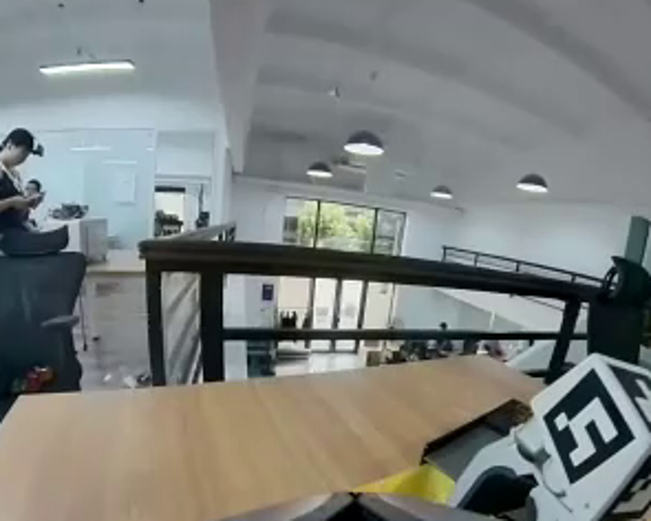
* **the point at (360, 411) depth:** 58.3 cm
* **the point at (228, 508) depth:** 31.5 cm
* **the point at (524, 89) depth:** 445.7 cm
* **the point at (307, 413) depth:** 55.9 cm
